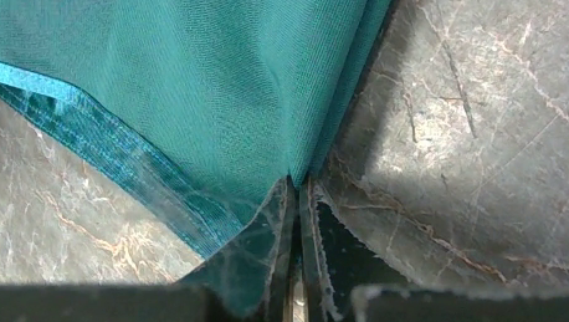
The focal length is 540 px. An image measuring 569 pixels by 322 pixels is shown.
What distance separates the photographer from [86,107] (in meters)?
0.219

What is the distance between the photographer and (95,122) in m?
0.218

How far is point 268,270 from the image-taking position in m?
0.085

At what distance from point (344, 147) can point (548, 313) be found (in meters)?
0.120

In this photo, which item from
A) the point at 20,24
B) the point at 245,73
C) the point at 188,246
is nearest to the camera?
the point at 245,73

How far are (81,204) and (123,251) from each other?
0.034m

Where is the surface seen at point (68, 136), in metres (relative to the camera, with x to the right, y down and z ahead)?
(-0.091, -0.011, 0.231)

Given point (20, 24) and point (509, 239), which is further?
point (20, 24)

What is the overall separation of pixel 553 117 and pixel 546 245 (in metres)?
0.029

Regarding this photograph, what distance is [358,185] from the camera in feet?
0.494

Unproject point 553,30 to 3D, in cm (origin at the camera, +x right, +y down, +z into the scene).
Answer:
(6.0, -2.9, 11.6)

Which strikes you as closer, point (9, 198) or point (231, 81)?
point (231, 81)

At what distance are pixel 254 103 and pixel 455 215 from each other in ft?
0.227

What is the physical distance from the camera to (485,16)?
125 mm

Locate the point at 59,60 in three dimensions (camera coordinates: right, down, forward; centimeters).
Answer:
(-9.5, -4.3, 22.7)

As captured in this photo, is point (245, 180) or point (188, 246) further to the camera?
point (188, 246)

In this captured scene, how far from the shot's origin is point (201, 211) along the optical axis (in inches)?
7.29

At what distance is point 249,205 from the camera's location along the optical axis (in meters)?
0.174

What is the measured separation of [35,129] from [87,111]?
0.175 ft

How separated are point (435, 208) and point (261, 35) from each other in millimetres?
73

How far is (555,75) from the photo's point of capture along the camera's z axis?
0.117m

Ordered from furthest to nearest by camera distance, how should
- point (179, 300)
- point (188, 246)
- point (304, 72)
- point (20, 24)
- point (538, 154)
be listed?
point (20, 24) > point (188, 246) > point (304, 72) > point (538, 154) > point (179, 300)

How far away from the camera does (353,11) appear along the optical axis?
0.138 metres
